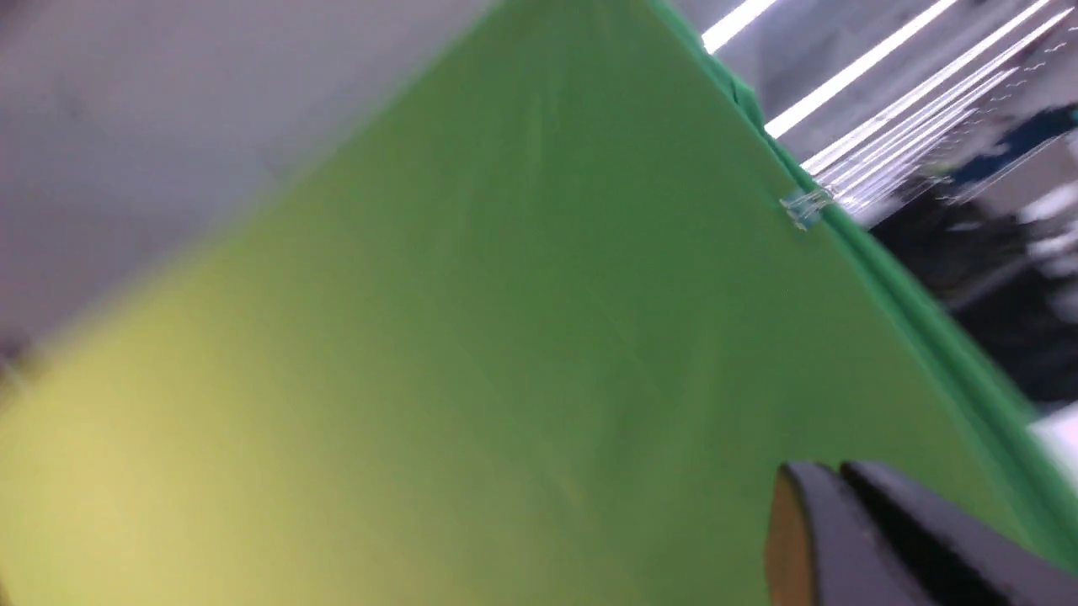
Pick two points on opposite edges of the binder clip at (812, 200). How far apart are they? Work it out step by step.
Physical size ≈ 3.9 cm
Edge pixels: (790, 217), (827, 190)
Apparent size = sqrt((827 - 790)^2 + (217 - 190)^2) = 46 px
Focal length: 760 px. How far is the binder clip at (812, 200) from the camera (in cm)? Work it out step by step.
Distance from the camera = focal length * physical size / apparent size = 760 * 3.9 / 46 = 64.4 cm
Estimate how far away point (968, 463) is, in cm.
63.9
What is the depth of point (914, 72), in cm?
311.0
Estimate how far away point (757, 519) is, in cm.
66.7
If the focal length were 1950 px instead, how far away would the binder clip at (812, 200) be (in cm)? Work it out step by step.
Distance from the camera = focal length * physical size / apparent size = 1950 * 3.9 / 46 = 165.3 cm
